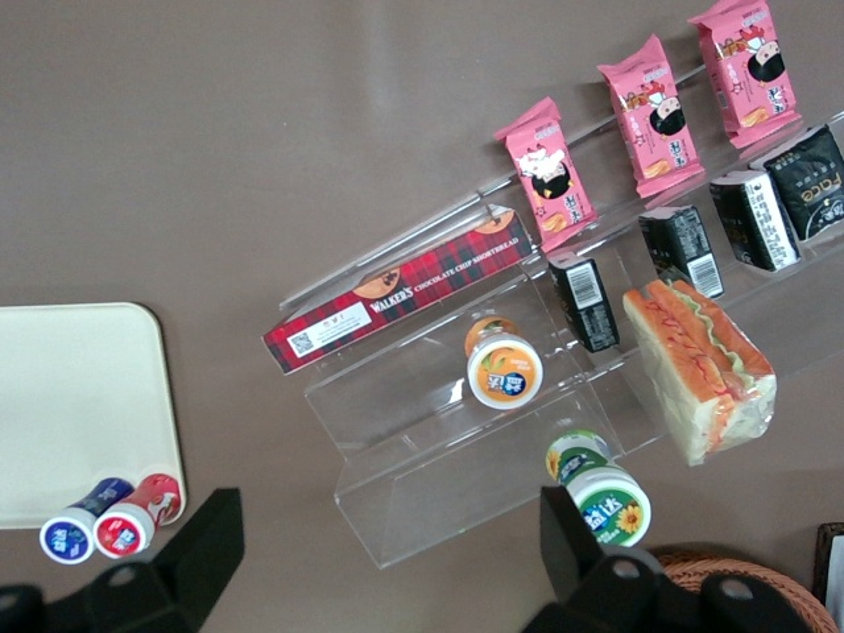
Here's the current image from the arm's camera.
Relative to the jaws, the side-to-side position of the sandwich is 17.7 centimetres right.
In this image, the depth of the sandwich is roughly 30.1 centimetres.
